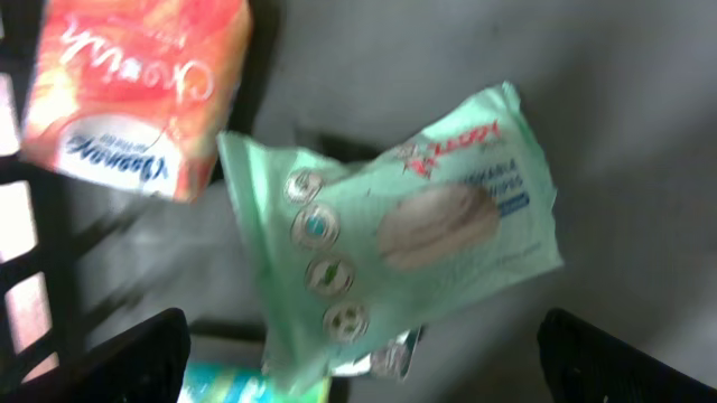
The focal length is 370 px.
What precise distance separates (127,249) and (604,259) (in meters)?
0.224

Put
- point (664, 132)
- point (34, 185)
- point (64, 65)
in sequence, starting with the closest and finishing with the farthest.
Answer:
point (64, 65) < point (34, 185) < point (664, 132)

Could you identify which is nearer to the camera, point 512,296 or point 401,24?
point 401,24

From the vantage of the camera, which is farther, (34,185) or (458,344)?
(458,344)

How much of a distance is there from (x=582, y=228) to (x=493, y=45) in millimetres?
98

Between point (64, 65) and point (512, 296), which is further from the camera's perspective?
point (512, 296)

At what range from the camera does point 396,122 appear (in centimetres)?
15.1

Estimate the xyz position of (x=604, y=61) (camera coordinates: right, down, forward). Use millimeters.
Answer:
(105, -61, 156)

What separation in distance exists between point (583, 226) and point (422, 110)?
0.325ft

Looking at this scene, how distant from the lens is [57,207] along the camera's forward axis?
0.139 metres

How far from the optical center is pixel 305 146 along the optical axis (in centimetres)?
15.0

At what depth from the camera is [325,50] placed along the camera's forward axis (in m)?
0.141

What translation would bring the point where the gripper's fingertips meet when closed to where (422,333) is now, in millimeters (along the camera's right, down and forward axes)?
(31, 31, 84)

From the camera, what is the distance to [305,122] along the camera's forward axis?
0.147 m

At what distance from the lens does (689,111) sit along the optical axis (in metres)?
0.168

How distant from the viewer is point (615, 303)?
19.1cm

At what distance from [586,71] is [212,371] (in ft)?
0.667

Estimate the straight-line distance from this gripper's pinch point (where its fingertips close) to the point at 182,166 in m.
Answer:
0.080

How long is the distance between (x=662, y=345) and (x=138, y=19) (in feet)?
0.959

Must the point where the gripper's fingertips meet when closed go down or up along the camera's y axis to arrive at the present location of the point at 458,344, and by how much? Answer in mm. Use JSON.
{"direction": "down", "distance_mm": 38}

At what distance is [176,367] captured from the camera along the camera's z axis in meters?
0.090

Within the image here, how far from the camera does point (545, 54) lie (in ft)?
0.497

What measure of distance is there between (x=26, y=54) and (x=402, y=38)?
0.131 metres

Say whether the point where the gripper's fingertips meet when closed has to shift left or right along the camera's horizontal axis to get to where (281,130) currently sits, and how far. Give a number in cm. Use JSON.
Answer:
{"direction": "left", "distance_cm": 3.1}

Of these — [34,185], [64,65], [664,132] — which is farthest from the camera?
[664,132]

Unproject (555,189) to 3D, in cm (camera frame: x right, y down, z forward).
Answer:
(8.9, -0.6, 16.7)

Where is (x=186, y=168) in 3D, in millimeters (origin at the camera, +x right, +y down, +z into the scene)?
(-59, -12, 123)
